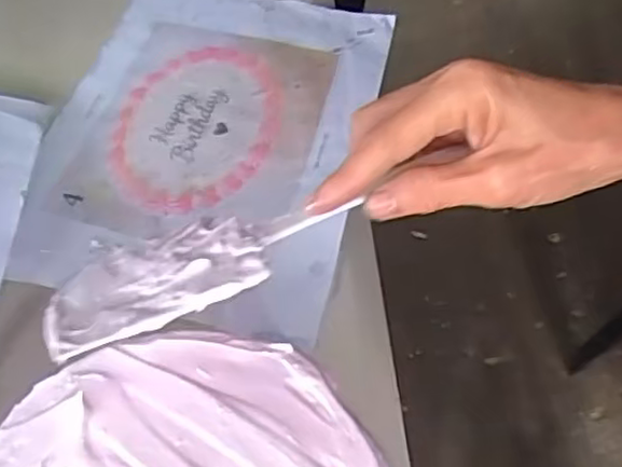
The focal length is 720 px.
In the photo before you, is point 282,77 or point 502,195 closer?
point 502,195

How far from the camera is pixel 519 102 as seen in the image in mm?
279

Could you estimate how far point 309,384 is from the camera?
0.964 feet

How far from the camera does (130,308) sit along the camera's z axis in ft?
0.866

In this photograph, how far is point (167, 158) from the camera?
462mm

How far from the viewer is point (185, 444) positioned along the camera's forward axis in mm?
271

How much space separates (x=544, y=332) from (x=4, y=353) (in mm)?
977

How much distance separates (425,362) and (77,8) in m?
0.780

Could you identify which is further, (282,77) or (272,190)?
(282,77)

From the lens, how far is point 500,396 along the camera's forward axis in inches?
45.63

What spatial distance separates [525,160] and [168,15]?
0.359m

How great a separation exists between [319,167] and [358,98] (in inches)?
2.99

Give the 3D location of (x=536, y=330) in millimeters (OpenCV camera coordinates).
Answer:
(357, 151, 1195)

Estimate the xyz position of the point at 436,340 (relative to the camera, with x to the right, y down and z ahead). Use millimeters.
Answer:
(196, 167, 1183)

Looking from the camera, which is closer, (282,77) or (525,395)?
(282,77)

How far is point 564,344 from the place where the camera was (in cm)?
119.2

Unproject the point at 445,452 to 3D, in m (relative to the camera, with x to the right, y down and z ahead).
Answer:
(0.196, 0.321, 1.114)

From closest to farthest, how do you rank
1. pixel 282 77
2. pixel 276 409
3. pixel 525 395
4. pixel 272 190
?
pixel 276 409, pixel 272 190, pixel 282 77, pixel 525 395

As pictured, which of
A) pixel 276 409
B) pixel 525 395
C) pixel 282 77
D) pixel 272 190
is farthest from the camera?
pixel 525 395

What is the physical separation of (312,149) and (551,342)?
0.841m

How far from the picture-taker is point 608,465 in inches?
43.91

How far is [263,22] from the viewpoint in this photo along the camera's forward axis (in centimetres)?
54.5

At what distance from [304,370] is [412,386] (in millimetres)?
887
